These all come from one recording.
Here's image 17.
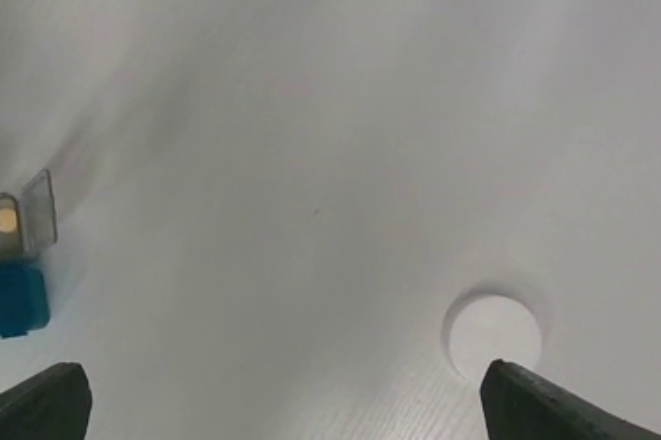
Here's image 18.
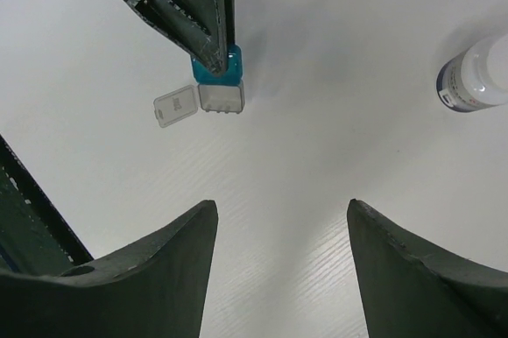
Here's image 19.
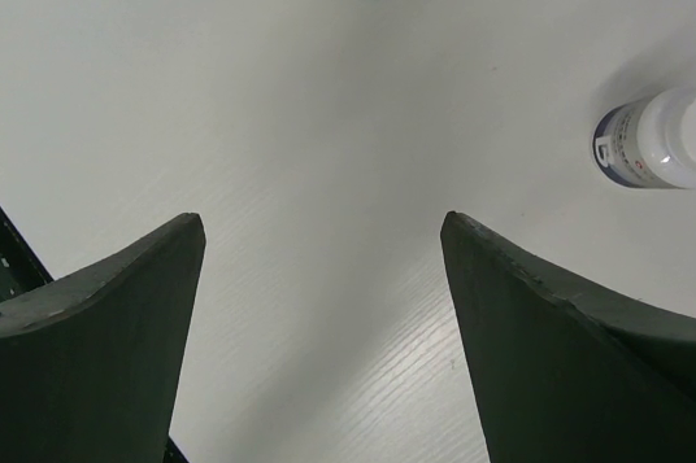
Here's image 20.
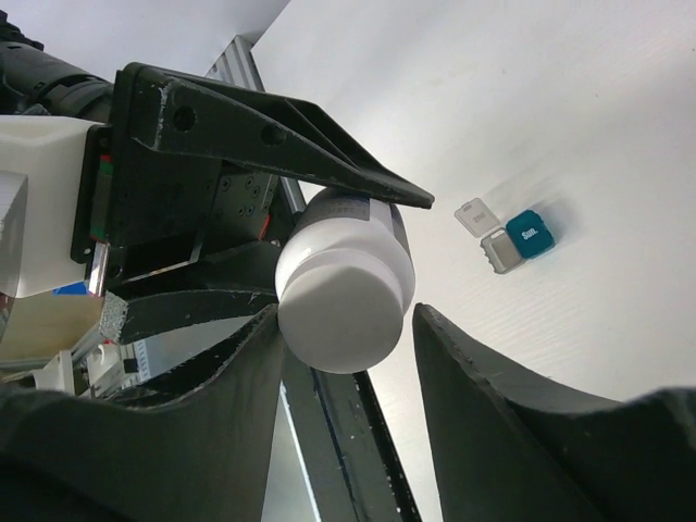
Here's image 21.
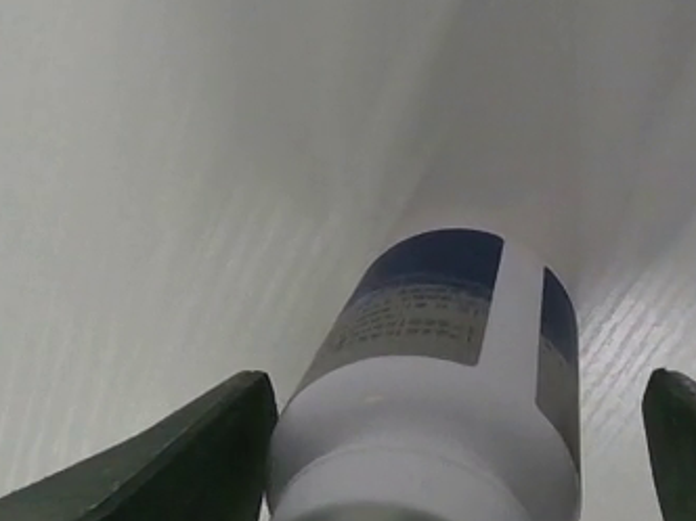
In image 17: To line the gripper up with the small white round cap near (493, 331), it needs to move 87mm right.
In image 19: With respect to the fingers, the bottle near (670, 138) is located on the right.
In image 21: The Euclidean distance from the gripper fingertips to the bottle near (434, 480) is 48mm.
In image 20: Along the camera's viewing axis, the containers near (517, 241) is 385mm out.
